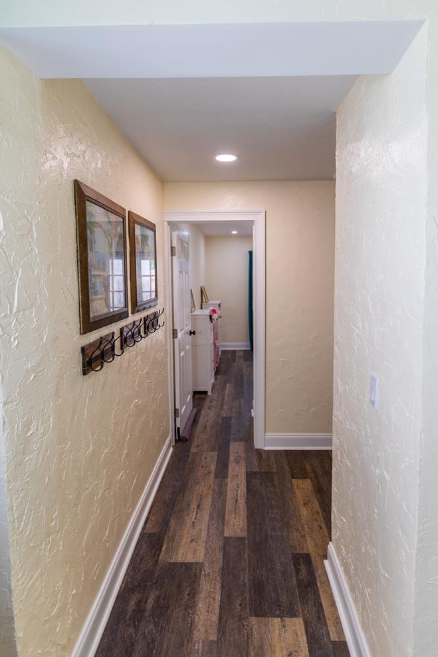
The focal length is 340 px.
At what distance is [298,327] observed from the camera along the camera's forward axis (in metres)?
2.85

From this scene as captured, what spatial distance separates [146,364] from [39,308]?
4.01ft

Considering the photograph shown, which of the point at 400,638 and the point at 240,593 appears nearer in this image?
the point at 400,638

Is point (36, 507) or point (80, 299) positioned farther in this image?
point (80, 299)

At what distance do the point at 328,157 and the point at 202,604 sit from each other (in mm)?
2511

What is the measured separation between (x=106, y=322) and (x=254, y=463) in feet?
6.12

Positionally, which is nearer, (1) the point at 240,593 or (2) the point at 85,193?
(2) the point at 85,193

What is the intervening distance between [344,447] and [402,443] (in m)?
0.58

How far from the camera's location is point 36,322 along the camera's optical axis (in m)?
1.05

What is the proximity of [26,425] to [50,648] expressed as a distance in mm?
754

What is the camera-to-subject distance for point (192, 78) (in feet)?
4.02

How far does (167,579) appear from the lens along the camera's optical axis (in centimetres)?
180

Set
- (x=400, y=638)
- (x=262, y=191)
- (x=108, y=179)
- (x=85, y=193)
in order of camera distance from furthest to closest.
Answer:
1. (x=262, y=191)
2. (x=108, y=179)
3. (x=85, y=193)
4. (x=400, y=638)

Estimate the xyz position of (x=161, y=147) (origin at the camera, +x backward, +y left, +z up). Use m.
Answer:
(-1.91, 0.33, 1.06)

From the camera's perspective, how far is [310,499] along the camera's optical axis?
2.36 metres

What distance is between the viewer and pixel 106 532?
1.65 metres

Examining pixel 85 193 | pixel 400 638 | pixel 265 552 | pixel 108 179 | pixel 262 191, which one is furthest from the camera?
pixel 262 191

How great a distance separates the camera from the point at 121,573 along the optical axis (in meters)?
1.81

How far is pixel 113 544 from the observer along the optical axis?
174 centimetres

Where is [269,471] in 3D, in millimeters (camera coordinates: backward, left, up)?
(-2704, -393, -1085)

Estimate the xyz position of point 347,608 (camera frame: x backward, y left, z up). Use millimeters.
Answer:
(-1510, -541, -1162)

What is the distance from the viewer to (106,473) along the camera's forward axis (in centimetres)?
162

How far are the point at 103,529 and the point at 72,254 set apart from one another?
122cm
